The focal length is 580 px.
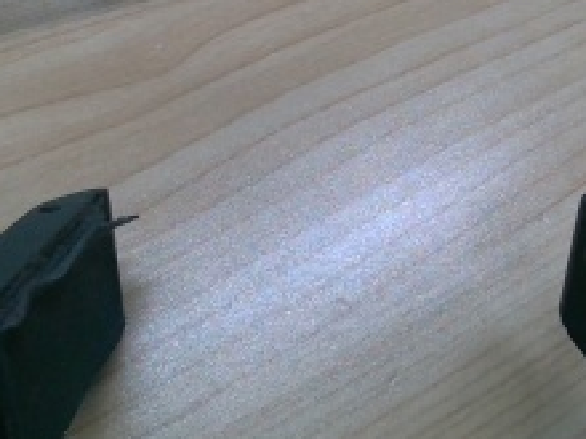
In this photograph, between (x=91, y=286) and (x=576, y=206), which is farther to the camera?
(x=576, y=206)

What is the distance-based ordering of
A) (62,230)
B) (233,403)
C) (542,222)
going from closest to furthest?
(62,230)
(233,403)
(542,222)

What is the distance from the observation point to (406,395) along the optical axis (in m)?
0.10

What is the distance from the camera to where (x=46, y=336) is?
7.0 cm

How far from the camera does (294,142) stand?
0.13 meters

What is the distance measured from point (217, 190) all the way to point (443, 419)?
6.1 cm

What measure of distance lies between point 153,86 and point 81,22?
2.5 centimetres

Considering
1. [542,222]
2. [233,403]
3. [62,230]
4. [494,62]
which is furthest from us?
[494,62]

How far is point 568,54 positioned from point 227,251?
0.344ft

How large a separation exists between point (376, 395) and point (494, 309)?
1.18 inches

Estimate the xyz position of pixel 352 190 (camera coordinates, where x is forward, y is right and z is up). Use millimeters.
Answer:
(122, 13, 6)

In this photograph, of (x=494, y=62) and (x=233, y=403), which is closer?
(x=233, y=403)

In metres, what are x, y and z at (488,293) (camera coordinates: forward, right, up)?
(0.114, 0.039, -0.015)

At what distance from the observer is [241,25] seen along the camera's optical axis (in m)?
0.14

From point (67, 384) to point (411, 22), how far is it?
11.8cm

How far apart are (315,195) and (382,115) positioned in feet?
0.09

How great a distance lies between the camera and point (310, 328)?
10.7cm

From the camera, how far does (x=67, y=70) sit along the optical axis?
0.420 feet

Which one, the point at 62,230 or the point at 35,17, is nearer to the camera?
the point at 62,230

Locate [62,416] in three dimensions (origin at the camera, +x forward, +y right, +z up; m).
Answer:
(0.074, -0.030, -0.025)

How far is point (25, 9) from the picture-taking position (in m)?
0.14

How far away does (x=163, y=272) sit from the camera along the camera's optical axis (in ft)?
0.36

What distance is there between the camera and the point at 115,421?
0.313ft
